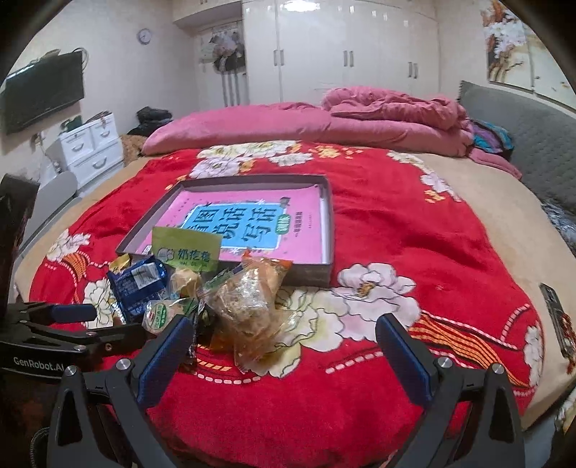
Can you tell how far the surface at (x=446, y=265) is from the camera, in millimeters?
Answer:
That's 238mm.
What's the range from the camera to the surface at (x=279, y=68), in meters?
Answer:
1.905m or so.
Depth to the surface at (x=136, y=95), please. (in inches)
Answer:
Its depth is about 57.9in.
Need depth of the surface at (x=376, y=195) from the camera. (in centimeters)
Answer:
Its depth is about 35.4cm.
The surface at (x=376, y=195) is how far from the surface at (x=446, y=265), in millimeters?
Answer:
~174mm
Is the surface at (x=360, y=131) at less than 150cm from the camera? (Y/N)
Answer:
Y
